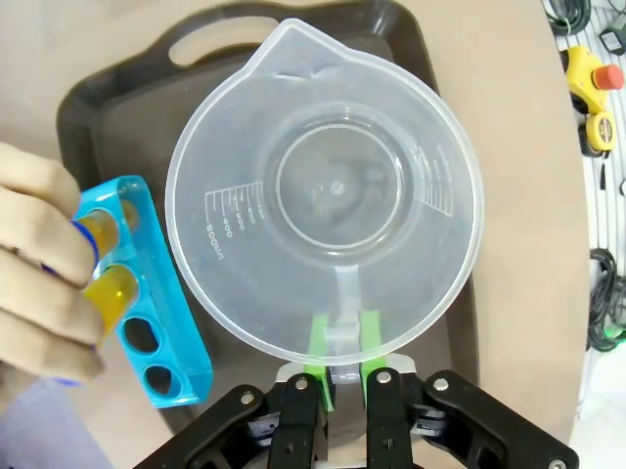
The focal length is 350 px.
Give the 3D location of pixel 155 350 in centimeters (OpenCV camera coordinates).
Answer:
(-11.2, 7.7, 22.3)

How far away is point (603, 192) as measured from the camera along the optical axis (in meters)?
0.45

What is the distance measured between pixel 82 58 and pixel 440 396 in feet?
1.11

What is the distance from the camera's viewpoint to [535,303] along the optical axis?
1.044ft

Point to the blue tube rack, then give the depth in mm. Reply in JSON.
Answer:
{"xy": [161, 318], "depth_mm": 224}

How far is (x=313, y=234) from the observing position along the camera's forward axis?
20.9 centimetres

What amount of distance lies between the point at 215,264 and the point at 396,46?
0.22 m

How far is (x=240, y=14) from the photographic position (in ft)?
0.68

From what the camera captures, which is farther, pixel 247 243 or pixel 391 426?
pixel 247 243

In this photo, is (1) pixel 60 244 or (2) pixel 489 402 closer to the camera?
(2) pixel 489 402

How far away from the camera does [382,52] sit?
25.0cm

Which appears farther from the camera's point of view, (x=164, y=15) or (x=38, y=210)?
(x=164, y=15)

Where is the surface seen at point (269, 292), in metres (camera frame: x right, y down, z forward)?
(-0.018, 0.021, 0.140)

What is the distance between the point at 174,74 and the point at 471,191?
238mm

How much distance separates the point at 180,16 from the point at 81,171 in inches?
5.75

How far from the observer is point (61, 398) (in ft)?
0.96

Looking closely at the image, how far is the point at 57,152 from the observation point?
0.793ft

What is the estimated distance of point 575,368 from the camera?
1.148ft
